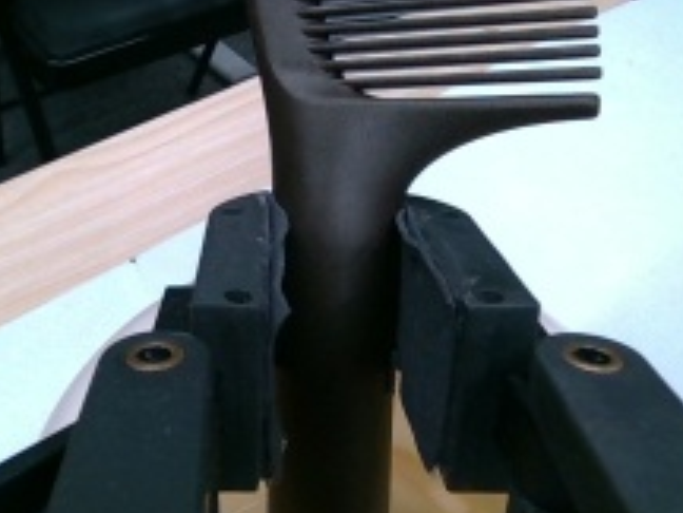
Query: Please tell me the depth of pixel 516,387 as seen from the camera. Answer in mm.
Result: About 81 mm.
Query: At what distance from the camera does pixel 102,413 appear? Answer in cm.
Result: About 6.4 cm.
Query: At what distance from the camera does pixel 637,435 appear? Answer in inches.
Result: About 2.6 in.
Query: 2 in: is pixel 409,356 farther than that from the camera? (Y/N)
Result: Y.
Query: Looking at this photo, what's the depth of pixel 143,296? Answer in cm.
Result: About 24.1 cm.
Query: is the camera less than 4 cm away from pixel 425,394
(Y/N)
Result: N.
